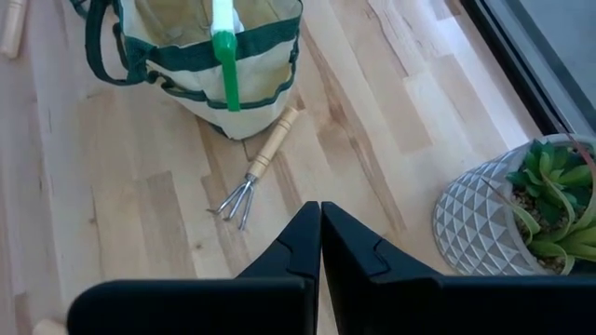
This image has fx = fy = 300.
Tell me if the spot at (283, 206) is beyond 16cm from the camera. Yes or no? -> yes
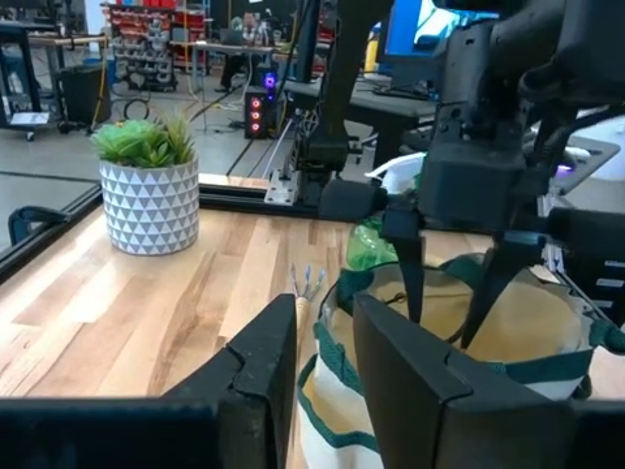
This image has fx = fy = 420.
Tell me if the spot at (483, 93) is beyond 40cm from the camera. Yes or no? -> no
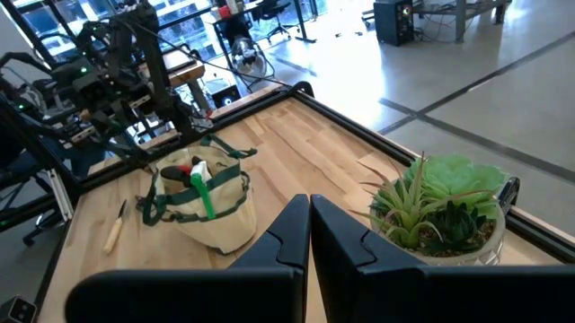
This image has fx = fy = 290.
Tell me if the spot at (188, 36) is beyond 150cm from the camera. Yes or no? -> yes
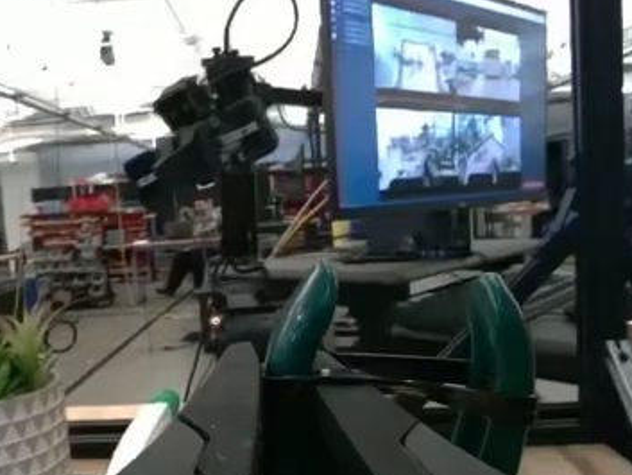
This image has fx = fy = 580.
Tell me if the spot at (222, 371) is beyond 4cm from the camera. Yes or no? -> yes
